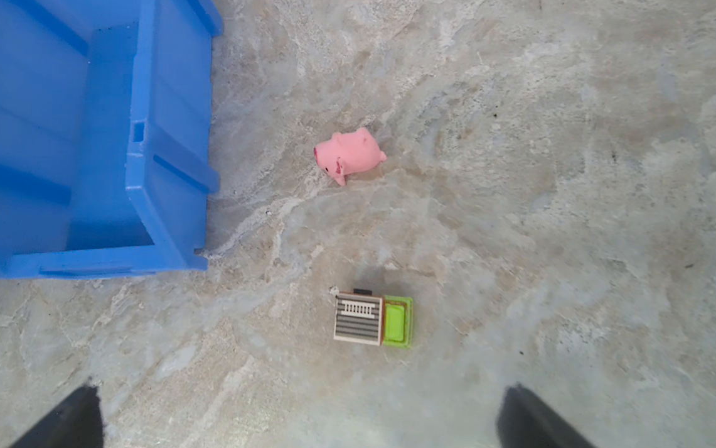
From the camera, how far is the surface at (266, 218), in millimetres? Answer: 321 mm
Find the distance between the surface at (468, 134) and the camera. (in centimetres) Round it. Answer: 31 cm
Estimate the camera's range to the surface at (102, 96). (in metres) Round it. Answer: 0.35 m
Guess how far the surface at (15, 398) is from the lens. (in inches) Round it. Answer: 13 in
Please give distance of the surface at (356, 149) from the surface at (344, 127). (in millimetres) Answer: 40 mm
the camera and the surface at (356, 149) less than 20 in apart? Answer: yes
